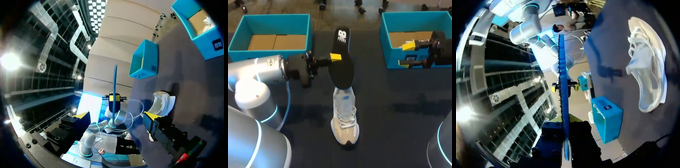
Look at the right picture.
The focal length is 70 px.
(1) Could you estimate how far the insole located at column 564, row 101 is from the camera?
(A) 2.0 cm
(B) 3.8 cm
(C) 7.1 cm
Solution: C
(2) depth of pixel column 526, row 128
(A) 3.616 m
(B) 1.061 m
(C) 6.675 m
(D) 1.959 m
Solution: A
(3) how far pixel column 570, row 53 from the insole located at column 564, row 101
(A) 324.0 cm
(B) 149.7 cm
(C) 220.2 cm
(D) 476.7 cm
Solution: C
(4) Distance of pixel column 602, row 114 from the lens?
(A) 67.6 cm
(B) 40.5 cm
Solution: B
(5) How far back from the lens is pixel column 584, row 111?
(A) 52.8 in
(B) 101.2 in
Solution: B
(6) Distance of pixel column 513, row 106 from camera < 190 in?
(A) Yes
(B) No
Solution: A
